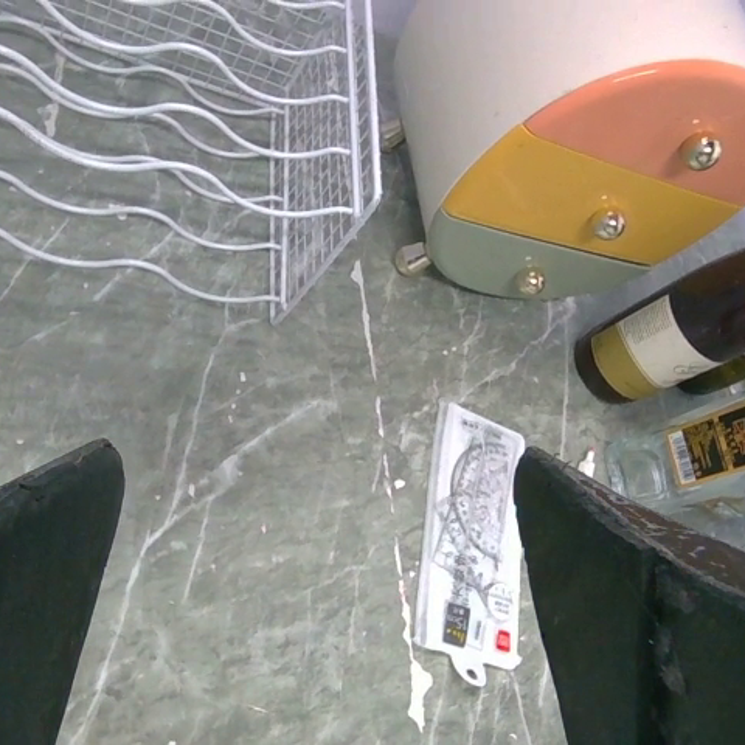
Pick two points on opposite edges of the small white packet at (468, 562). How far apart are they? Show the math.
Real size ≈ 18.7 cm
Opposite edges: (467, 681), (471, 413)
Apparent size = √((471 - 467)² + (681 - 413)²) = 268 px
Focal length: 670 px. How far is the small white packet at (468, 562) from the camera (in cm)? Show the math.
Distance from the camera = focal length · real size / apparent size = 670 · 18.7 / 268 = 46.8 cm
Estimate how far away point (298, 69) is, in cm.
50.2
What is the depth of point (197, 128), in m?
0.49
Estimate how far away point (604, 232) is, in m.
0.46
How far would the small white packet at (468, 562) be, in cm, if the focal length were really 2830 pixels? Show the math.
Distance from the camera = focal length · real size / apparent size = 2830 · 18.7 / 268 = 197.5 cm
